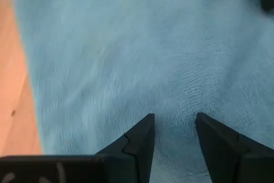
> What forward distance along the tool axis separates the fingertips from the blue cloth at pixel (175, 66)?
Around 0.7 in forward.
